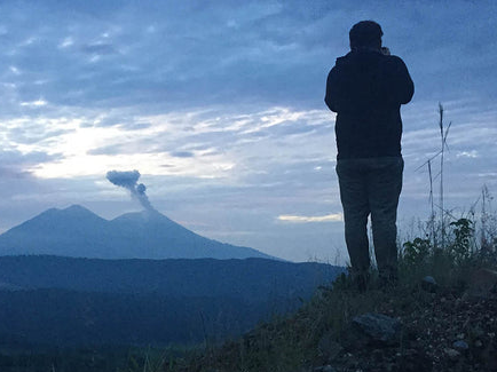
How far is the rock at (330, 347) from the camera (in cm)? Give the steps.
Edges: (328, 334), (328, 361)
Physical size ≈ 21.5 cm
Size in the image = 361 - 334 = 27 px
Focal length ≈ 620 px
Distance from the camera = focal length · physical size / size in the image = 620 · 21.5 / 27 = 493.7 cm
